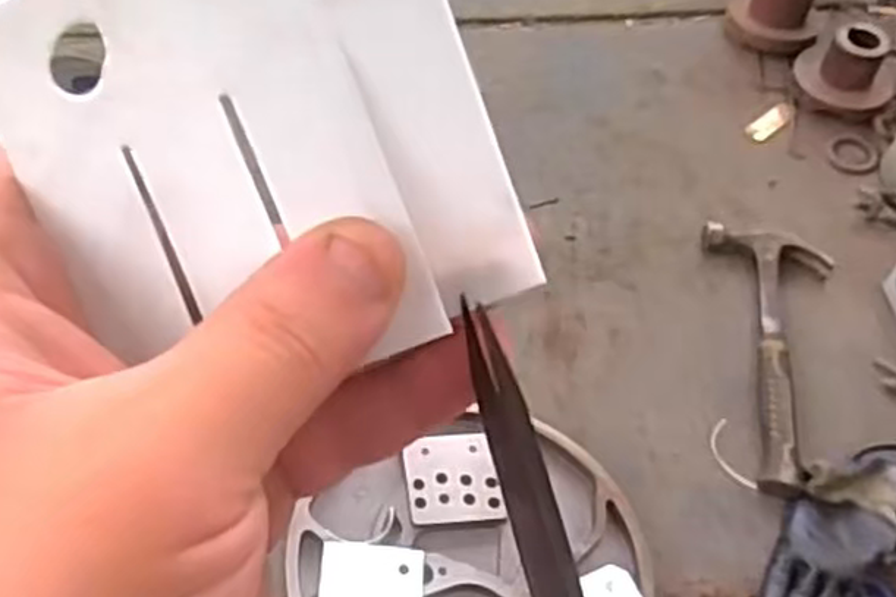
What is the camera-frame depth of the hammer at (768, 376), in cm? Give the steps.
Edge pixels: (795, 237), (757, 488)
Physical size across the view: about 26.8 cm
Apparent size = sqrt((795 - 757)^2 + (488 - 237)^2) = 254 px
Focal length: about 990 px
Depth = focal length * physical size / apparent size = 990 * 26.8 / 254 = 104.5 cm
